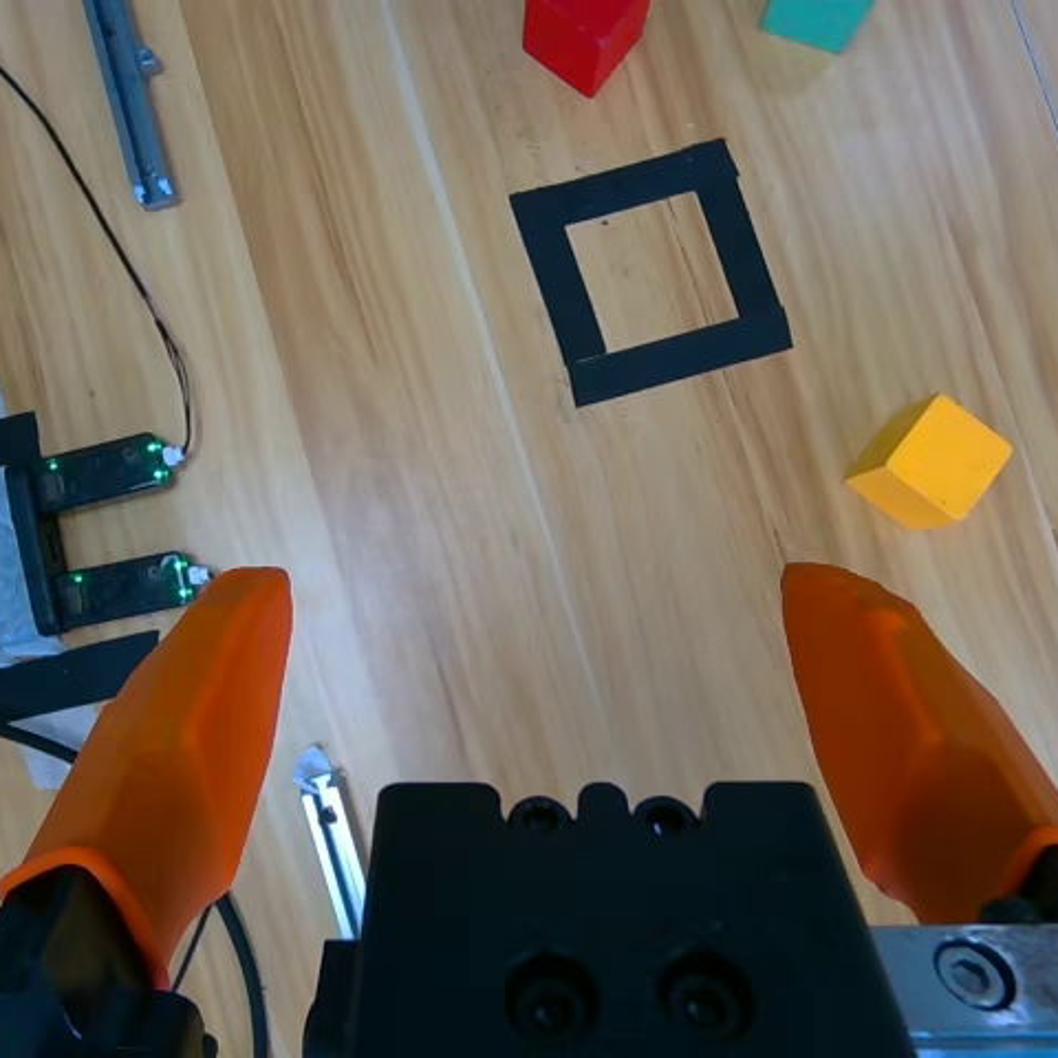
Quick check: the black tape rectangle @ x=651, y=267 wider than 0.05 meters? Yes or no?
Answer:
yes
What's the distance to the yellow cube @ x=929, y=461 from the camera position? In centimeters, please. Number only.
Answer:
34.3
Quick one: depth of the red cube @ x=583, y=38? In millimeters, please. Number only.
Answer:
358
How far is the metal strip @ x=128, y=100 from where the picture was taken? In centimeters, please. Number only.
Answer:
37.2
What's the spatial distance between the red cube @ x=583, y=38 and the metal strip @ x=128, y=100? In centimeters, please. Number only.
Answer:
19.7
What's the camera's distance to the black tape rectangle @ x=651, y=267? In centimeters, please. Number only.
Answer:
38.8
